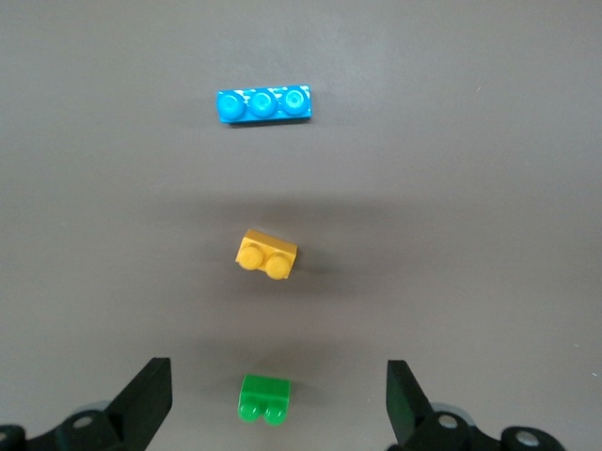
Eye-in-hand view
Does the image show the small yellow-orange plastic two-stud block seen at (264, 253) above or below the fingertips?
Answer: above
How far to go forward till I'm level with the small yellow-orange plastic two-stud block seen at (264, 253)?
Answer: 250mm
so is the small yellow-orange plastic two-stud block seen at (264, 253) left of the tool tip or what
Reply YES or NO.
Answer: YES
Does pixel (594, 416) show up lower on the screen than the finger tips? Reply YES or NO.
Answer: YES
